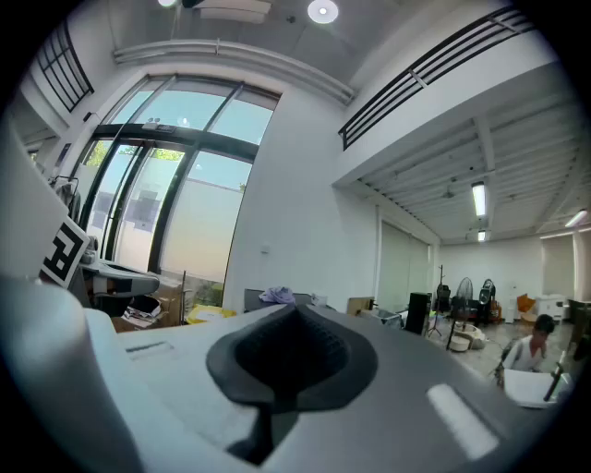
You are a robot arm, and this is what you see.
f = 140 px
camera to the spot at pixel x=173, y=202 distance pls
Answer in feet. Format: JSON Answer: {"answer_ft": 4.6}
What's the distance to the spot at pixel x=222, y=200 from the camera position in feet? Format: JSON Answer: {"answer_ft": 5.6}
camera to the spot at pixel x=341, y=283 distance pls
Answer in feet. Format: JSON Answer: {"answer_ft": 6.2}
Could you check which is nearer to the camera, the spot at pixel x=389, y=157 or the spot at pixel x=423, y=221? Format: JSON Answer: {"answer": "spot at pixel x=389, y=157"}
